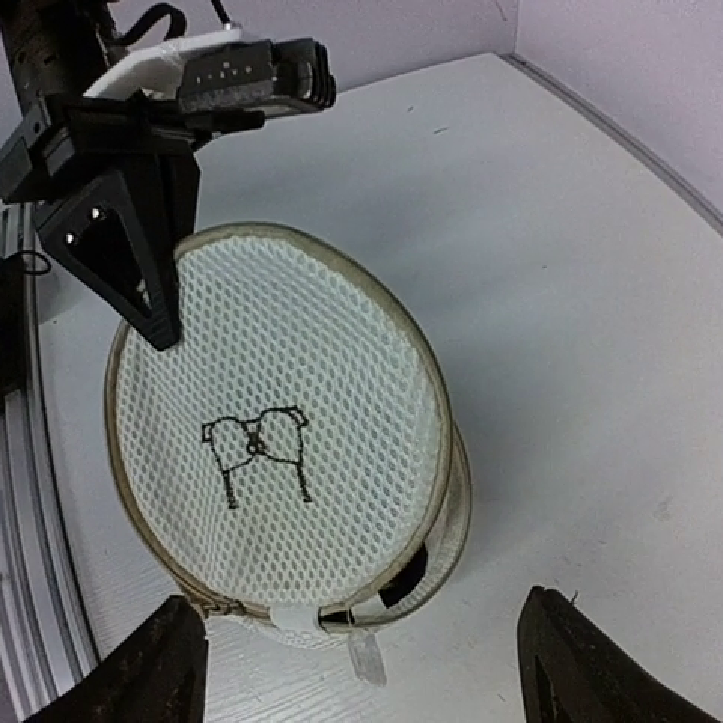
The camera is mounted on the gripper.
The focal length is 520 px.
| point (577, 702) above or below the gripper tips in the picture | below |
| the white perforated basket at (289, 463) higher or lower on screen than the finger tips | higher |
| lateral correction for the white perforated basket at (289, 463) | left |
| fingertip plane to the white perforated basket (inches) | 3.7 |
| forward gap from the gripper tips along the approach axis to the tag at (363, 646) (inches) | 5.2 |
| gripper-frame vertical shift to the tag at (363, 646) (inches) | down 8.6 |
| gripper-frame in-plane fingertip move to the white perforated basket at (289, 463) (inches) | left 1.1, down 1.2 |
